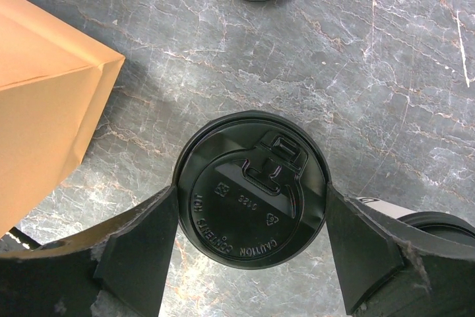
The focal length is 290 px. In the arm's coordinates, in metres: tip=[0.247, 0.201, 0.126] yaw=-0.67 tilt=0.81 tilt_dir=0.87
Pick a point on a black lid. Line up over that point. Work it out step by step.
Black lid: at (251, 175)
Spot straight below the gripper: (252, 191)
Gap right in the picture: about 0.000 m
Gap up in the picture: about 0.009 m
Picture right, in the arm's axes = (cos(yaw), sin(yaw)) = (cos(-0.67), sin(-0.67)) = (0.784, -0.621)
Picture up, in the arm's axes = (-sin(yaw), cos(yaw)) = (0.621, 0.784)
Move = gap right * picture right + gap up * picture up = 0.000 * (0.784, -0.621) + 0.009 * (0.621, 0.784) = (0.006, 0.007) m
Target = tip + move = (0.247, 0.201) + (0.006, 0.007) = (0.253, 0.208) m
Distance to move = sqrt(0.006^2 + 0.007^2) = 0.009 m
Lined up before the move (within 0.02 m)? 0.009 < 0.02, so yes
